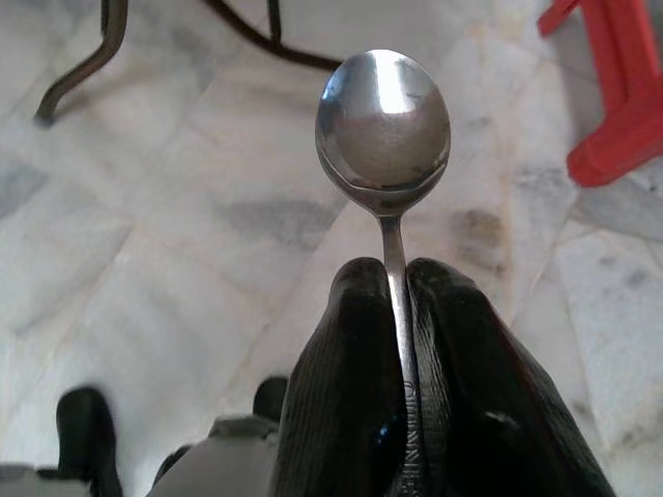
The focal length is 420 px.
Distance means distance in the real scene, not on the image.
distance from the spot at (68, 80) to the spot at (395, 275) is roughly 71 cm
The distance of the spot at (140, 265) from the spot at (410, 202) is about 63 cm.
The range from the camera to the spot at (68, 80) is 63 cm.
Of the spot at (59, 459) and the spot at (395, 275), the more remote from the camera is the spot at (59, 459).
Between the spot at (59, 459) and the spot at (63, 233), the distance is 33 cm.
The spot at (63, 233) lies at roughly 67 cm from the camera.
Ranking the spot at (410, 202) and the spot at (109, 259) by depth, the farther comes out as the spot at (109, 259).
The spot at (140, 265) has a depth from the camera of 66 cm.
